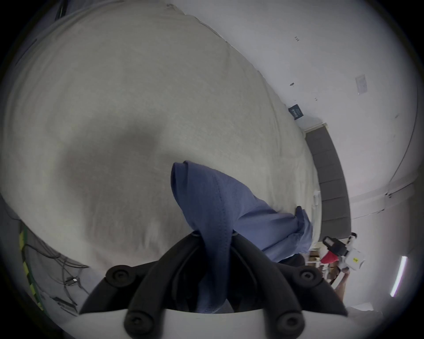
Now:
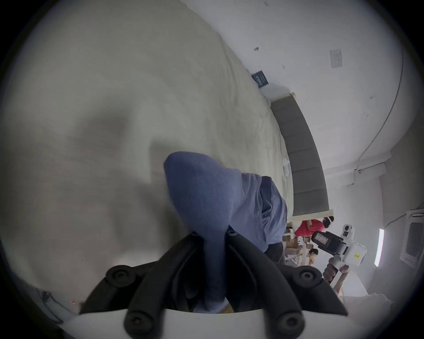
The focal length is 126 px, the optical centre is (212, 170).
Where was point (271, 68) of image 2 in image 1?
[305, 101]
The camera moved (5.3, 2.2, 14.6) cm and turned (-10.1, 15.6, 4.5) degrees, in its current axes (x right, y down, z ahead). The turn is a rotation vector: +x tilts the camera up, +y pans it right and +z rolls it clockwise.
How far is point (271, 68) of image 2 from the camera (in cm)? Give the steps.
Same point in image 1: (305, 101)
Lens distortion: too large to triangulate
Depth ~ 84.6 cm
